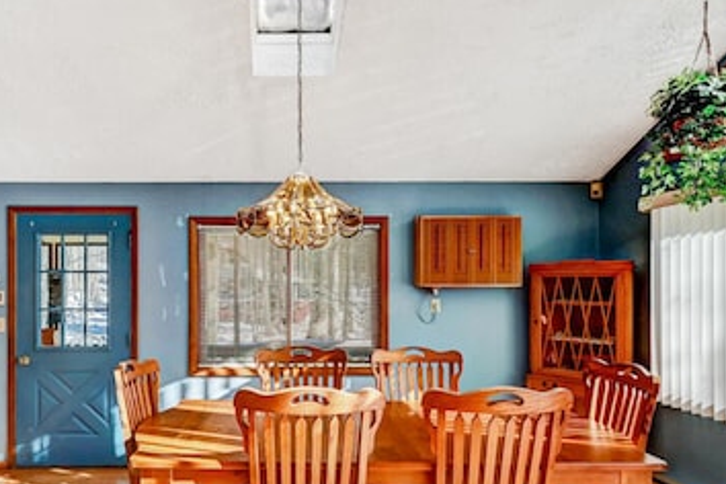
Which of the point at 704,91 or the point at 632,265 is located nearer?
the point at 704,91

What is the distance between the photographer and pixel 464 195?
485 cm

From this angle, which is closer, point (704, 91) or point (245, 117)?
point (704, 91)

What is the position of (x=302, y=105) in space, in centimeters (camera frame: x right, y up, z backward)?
(-40, 83, -379)

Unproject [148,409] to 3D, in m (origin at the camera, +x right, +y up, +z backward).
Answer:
(-1.13, -0.88, -3.00)

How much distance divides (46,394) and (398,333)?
2734 millimetres

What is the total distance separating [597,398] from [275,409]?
197 cm

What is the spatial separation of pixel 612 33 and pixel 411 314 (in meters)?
2.24

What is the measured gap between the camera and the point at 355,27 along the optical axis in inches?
127

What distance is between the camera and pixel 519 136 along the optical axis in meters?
4.33

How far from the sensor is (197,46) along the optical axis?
10.6 ft

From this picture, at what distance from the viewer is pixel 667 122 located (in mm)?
3019

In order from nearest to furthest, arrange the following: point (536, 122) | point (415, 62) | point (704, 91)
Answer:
point (704, 91), point (415, 62), point (536, 122)

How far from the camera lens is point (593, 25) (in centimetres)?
343

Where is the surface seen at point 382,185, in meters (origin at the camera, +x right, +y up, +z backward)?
(0.12, 0.42, -4.75)

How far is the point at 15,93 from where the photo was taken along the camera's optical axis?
11.0 feet

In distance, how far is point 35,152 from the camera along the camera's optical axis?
393cm

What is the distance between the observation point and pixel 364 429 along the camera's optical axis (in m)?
2.09

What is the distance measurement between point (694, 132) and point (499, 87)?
118 cm

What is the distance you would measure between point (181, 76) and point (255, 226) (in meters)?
1.27

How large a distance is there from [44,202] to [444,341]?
10.6 ft

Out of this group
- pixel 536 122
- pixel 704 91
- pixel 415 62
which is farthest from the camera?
pixel 536 122

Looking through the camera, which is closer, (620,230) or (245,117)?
(245,117)
